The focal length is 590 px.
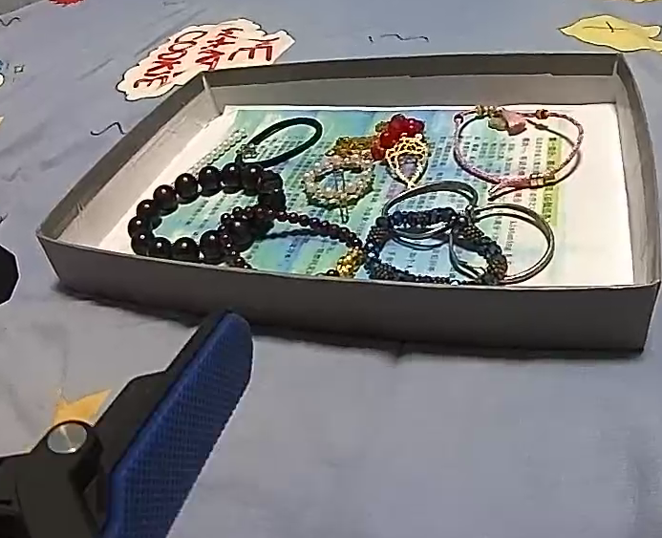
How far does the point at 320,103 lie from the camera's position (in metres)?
0.388

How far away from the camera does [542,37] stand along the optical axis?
16.24 inches

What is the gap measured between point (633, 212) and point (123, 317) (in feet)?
0.801

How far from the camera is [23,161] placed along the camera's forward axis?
0.424m

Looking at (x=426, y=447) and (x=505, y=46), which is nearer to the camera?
(x=426, y=447)

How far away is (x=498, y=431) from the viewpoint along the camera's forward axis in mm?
189

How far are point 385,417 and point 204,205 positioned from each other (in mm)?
181

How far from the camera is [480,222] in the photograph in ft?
0.892

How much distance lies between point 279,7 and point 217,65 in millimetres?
142

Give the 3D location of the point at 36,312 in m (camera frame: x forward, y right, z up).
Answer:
(0.290, -0.160, -0.030)

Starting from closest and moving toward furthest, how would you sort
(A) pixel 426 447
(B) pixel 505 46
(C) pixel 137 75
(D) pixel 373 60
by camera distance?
(A) pixel 426 447 < (D) pixel 373 60 < (B) pixel 505 46 < (C) pixel 137 75

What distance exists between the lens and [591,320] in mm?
190

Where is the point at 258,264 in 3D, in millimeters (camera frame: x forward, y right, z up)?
(287, -36, 2)

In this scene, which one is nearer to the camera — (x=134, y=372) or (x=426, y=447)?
(x=426, y=447)

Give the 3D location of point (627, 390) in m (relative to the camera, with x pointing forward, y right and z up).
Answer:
(0.184, 0.099, -0.046)

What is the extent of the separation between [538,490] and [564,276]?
0.324 feet

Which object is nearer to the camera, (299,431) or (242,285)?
(299,431)

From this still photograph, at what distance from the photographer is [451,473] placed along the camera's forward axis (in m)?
0.182

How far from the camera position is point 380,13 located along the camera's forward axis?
20.09 inches

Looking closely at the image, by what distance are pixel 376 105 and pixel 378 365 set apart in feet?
0.680

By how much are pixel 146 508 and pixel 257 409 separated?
142 millimetres

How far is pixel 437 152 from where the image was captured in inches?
12.67

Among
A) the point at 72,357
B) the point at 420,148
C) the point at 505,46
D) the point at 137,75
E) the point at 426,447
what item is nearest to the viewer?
the point at 426,447
